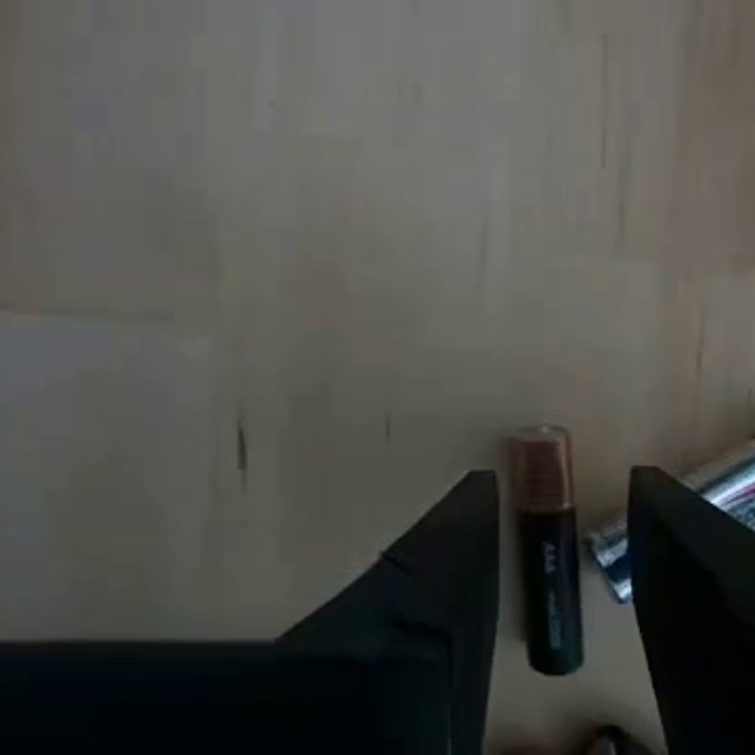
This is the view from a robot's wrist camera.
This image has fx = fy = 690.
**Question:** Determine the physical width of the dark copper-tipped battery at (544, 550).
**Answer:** 10 millimeters

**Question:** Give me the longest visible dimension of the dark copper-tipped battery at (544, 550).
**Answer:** 45 millimeters

